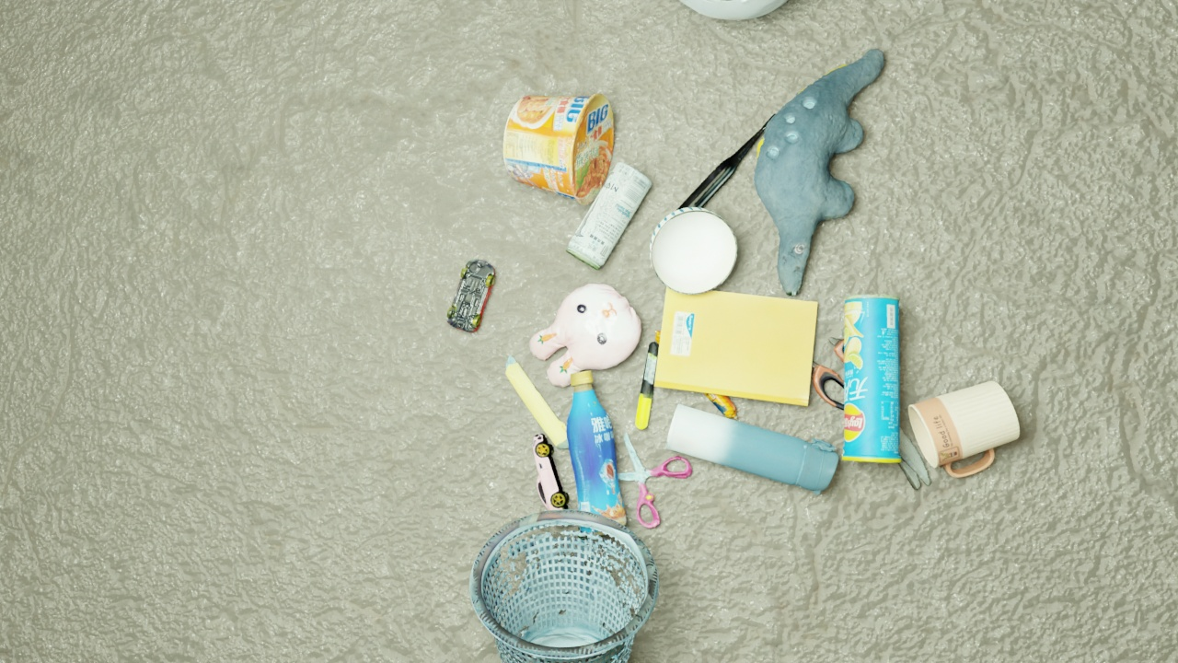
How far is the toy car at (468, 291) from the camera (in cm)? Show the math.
Edge pixels: (483, 260), (460, 329)
Physical span across the line of sight ≈ 10.7 cm
Span in pixels = √((483 − 460)² + (329 − 260)²) = 73 px
Focal length ≈ 840 px
Distance = focal length × physical span / span in pixels = 840 × 10.7 / 73 = 123.1 cm
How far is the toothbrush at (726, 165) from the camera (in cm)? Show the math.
Edge pixels: (772, 117), (687, 207)
Physical span across the line of sight ≈ 17.3 cm
Span in pixels = √((772 − 687)² + (207 − 117)²) = 124 px
Distance = focal length × physical span / span in pixels = 840 × 17.3 / 124 = 117.2 cm
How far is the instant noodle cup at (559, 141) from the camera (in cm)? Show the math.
Edge pixels: (503, 148), (613, 148)
Physical span across the line of sight ≈ 15.3 cm
Span in pixels = 613 − 503 = 110 px
Distance = focal length × physical span / span in pixels = 840 × 15.3 / 110 = 116.8 cm
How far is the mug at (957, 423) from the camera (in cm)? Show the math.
Edge pixels: (918, 447), (1018, 417)
Physical span across the line of sight ≈ 13.1 cm
Span in pixels = √((1018 − 918)² + (447 − 417)²) = 104 px
Distance = focal length × physical span / span in pixels = 840 × 13.1 / 104 = 105.8 cm
